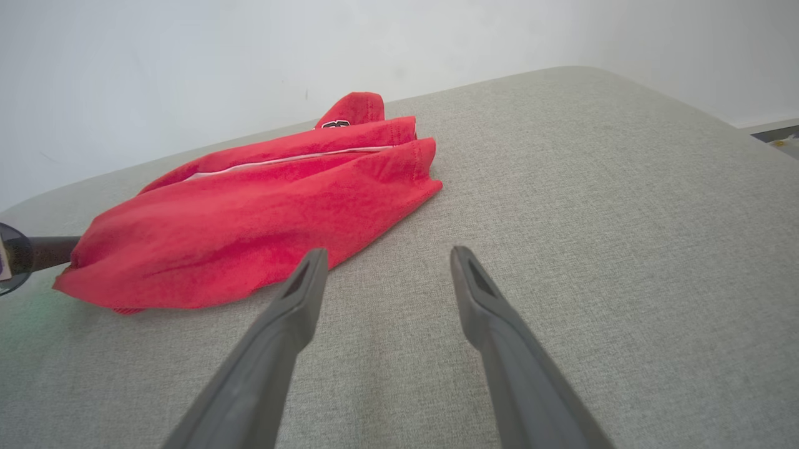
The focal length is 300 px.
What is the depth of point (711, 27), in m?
0.531
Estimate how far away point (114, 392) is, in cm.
17.9
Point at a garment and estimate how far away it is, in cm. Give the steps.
Position in the image: (249, 206)
Edges: (69, 295), (434, 141)
Span in pixels = sqrt((434 - 69)^2 + (295 - 141)^2) = 396 px
Real span ≈ 26.8 cm
Distance = focal length * real span / span in pixels = 300 * 26.8 / 396 = 20.3 cm
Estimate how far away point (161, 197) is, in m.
0.227
